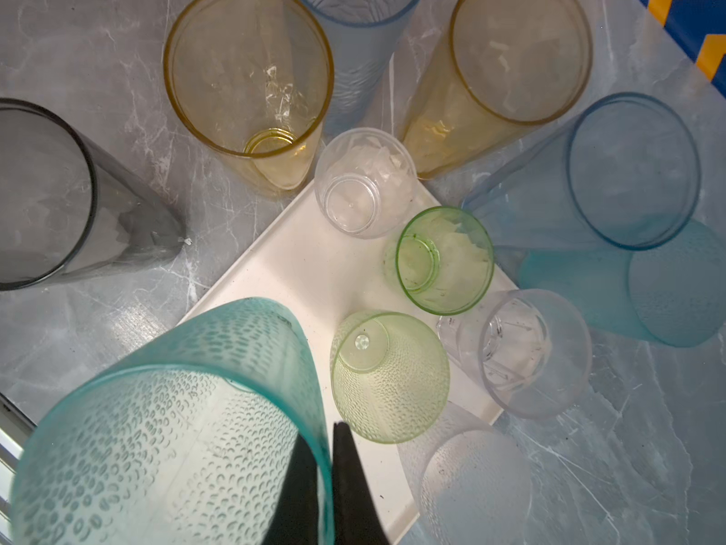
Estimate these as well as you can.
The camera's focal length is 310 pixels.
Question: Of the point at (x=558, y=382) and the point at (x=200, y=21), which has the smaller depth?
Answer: The point at (x=200, y=21)

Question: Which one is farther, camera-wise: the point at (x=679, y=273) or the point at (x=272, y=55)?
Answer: The point at (x=679, y=273)

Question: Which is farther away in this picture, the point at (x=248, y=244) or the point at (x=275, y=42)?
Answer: The point at (x=248, y=244)

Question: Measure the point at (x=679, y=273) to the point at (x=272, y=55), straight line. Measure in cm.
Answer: 29.5 cm

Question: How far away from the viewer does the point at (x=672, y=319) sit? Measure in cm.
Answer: 22.5 cm

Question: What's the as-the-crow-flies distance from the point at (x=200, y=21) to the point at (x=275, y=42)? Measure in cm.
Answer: 4.1 cm

